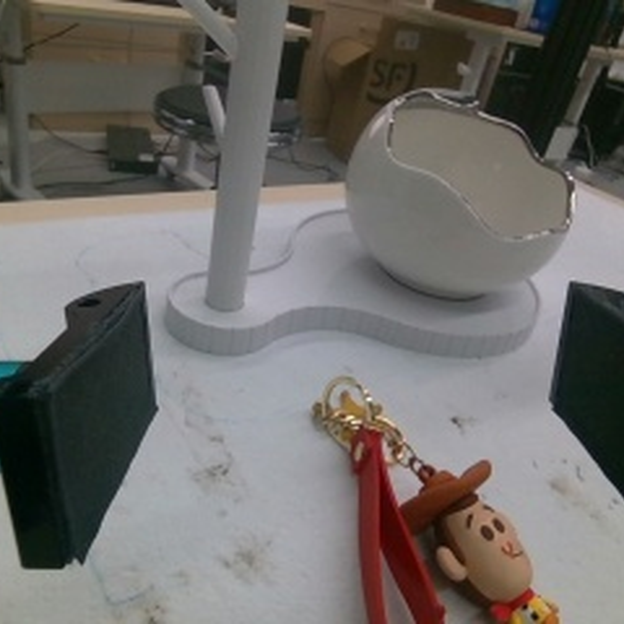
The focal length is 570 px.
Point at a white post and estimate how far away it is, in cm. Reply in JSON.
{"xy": [253, 136], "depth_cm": 24.9}
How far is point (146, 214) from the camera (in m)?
0.399
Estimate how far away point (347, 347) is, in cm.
30.9
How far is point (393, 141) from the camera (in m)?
0.358
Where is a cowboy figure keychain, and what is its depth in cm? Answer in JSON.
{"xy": [482, 560], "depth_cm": 18.4}
